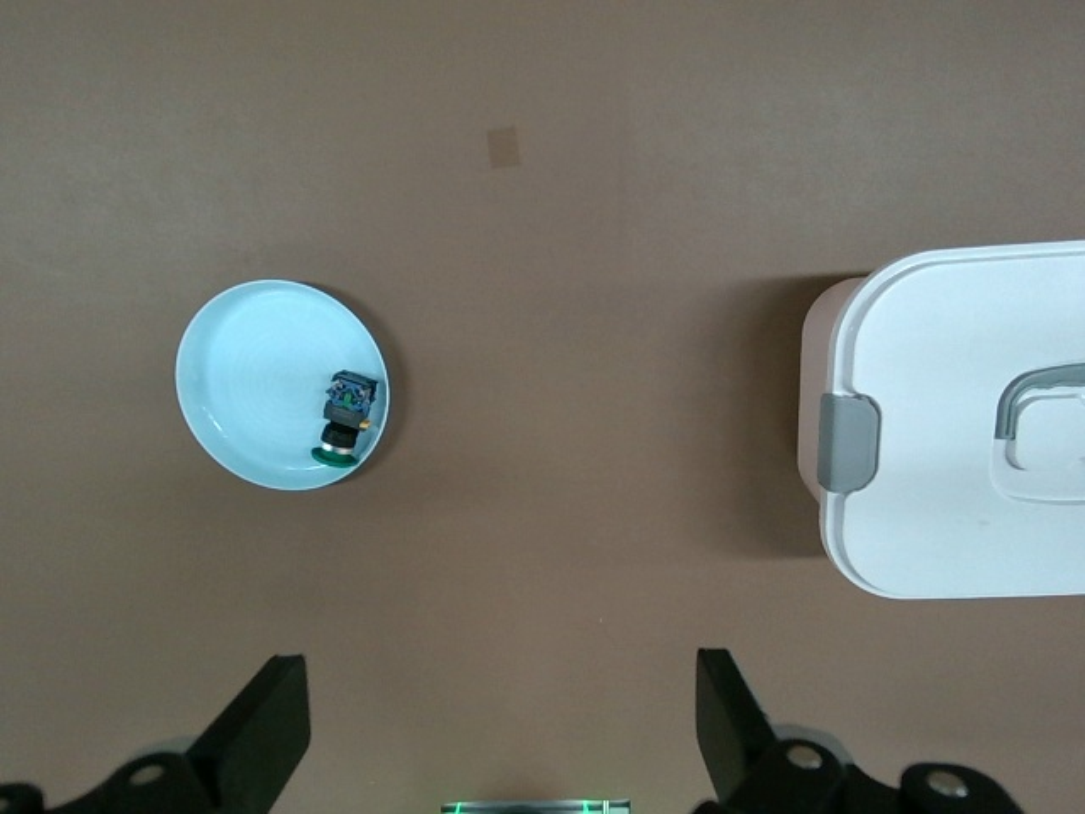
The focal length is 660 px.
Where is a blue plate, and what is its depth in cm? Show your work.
Pixel: (261, 351)
Edge pixels: (283, 282), (283, 489)
Apparent size = 489 − 282 = 207 px
Actual size ≈ 18.3 cm
Depth = focal length × actual size ÷ apparent size = 660 × 18.3 ÷ 207 = 58.3 cm
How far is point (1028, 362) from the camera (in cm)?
40.3
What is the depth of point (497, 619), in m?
0.633
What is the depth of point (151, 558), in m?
0.628
